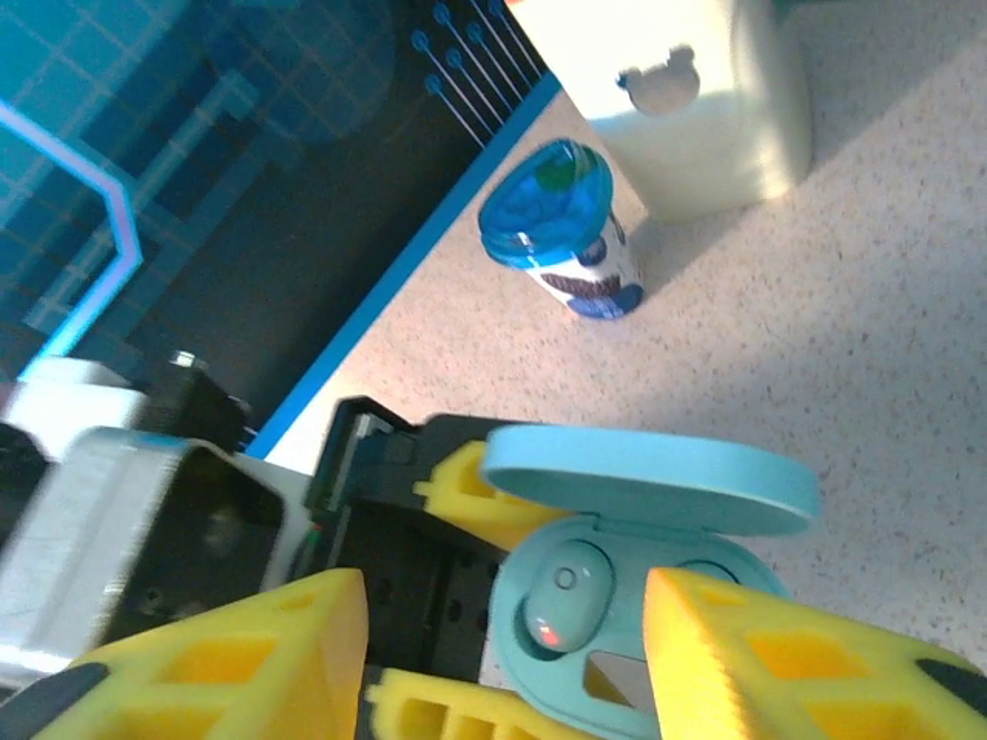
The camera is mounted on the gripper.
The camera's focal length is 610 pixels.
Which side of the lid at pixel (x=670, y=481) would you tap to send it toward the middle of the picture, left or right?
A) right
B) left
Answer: A
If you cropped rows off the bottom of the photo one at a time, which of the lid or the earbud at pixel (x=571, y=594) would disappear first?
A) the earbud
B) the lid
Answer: A
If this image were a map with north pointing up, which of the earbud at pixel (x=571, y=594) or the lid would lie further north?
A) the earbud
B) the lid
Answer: B
